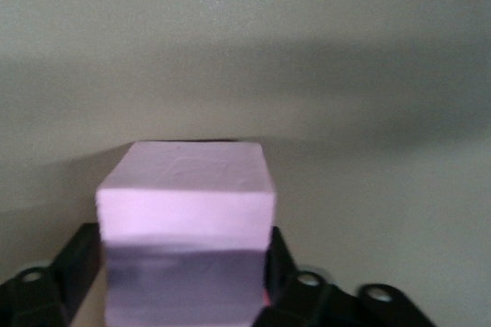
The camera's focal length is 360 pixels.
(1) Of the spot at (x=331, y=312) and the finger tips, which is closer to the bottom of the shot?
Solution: The spot at (x=331, y=312) is closer to the bottom edge than the finger tips.
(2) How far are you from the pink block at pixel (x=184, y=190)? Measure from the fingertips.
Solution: Estimated at 4.8 centimetres.
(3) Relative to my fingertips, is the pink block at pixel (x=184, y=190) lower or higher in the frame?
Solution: The pink block at pixel (x=184, y=190) is higher in the frame.
